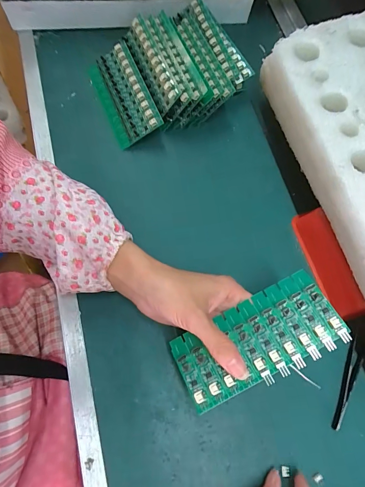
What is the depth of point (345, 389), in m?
0.30
